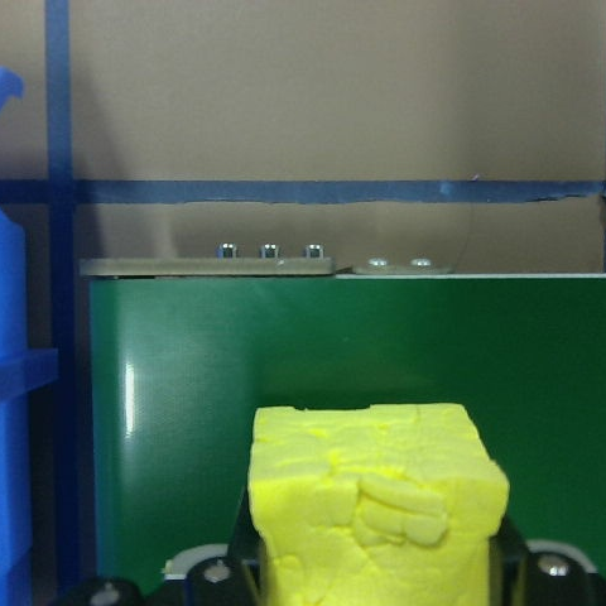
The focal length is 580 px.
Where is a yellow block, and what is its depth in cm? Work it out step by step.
Location: (379, 501)
Opposite edges: (250, 505), (505, 505)
Apparent size = 505 − 250 = 255 px
Actual size ≈ 5.6 cm
Distance = focal length × actual size ÷ apparent size = 580 × 5.6 ÷ 255 = 12.7 cm
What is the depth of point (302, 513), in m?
0.127
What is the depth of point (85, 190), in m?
0.245
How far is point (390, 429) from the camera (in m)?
0.153
